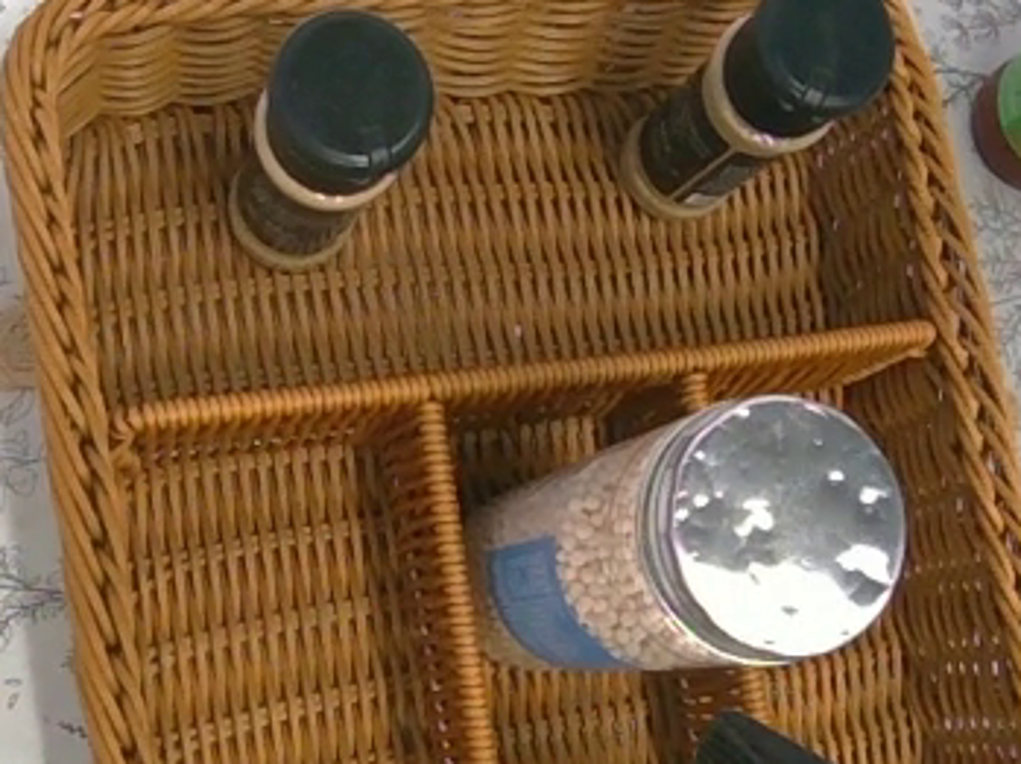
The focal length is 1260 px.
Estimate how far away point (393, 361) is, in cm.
40.9
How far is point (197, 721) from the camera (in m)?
0.383
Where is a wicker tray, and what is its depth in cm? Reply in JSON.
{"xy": [288, 411], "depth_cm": 34.3}
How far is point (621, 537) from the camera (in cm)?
27.9
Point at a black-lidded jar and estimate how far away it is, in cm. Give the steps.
Position in the image: (797, 71)
Endpoints: (711, 53), (806, 145)
Span in pixels = √((806 - 711)² + (145 - 53)²) = 132 px
Actual span ≈ 3.7 cm
Distance = focal length × actual span / span in pixels = 1260 × 3.7 / 132 = 35.3 cm
